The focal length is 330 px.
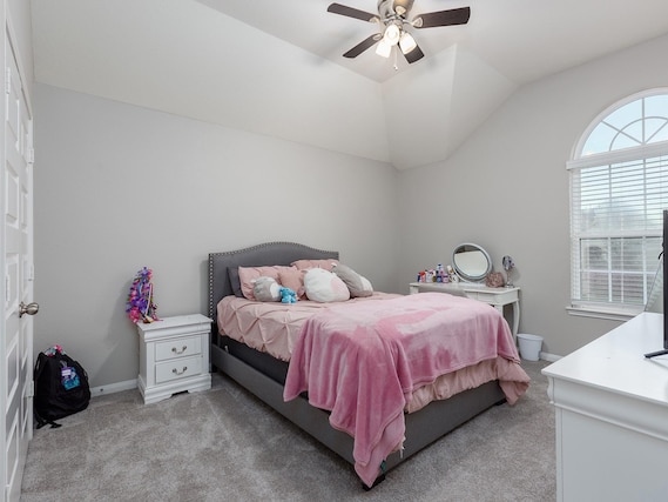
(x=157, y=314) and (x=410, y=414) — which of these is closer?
(x=410, y=414)

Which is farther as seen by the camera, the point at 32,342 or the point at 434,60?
the point at 434,60

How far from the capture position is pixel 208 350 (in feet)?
9.88

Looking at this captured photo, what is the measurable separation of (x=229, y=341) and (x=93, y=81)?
251 centimetres

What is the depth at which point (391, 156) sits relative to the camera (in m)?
5.03

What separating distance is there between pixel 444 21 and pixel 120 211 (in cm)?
303

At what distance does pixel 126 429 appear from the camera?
90.4 inches

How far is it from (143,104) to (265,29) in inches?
51.8

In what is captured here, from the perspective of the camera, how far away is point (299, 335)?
81.2 inches

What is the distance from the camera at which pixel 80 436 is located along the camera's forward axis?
7.25ft

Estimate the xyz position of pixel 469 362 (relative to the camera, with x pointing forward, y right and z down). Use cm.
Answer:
(213, 87, 72)

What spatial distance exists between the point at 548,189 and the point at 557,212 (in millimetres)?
259

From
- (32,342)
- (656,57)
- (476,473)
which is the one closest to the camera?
(476,473)

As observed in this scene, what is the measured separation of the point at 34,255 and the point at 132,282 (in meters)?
0.70

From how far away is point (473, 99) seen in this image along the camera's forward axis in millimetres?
3791

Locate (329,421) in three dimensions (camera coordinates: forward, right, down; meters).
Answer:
(1.81, -0.02, 0.92)

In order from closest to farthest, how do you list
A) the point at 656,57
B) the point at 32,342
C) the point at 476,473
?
the point at 476,473, the point at 32,342, the point at 656,57

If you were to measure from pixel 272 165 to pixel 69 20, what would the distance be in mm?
2049

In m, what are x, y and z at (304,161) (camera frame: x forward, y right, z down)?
(4.26, -0.37, -1.14)

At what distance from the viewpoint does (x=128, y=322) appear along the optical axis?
303cm

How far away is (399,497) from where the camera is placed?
63.7 inches

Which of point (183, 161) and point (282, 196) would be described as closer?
point (183, 161)

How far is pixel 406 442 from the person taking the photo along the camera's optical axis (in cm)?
182
